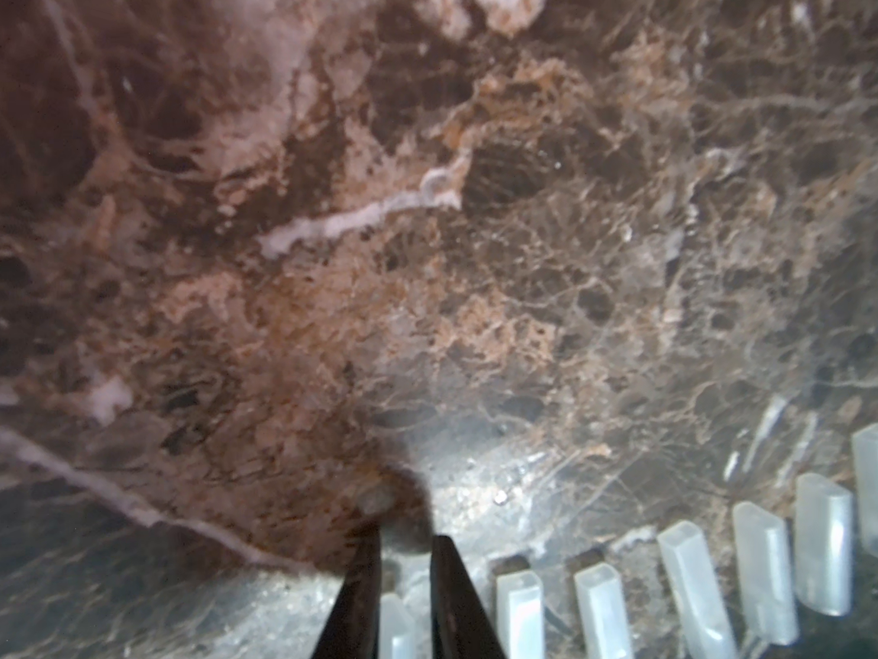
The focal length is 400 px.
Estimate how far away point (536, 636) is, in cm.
10.5
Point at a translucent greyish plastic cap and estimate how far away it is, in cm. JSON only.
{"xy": [707, 630], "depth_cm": 11.5}
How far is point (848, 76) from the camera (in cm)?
10.1
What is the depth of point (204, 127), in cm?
7.3
